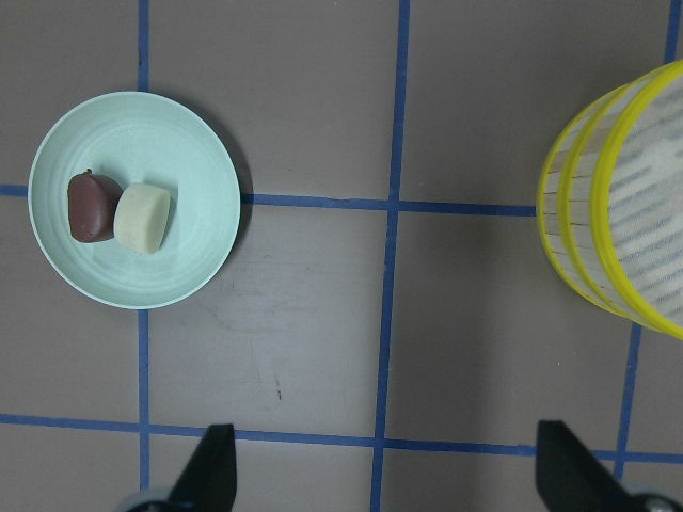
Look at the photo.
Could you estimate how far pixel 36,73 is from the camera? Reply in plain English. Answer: The z-distance from the camera to pixel 36,73 is 47.0 centimeters.
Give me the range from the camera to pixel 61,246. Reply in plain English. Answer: The image puts pixel 61,246 at a depth of 47.3 centimeters.
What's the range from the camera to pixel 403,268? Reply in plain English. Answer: The distance from the camera to pixel 403,268 is 47.7 centimeters.
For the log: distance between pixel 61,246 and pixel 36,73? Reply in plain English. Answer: The estimated distance from pixel 36,73 to pixel 61,246 is 16.8 centimeters.
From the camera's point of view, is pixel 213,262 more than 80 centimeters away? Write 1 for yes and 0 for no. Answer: 0
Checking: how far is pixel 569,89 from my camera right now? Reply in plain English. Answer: Pixel 569,89 is at a depth of 45.2 centimeters.
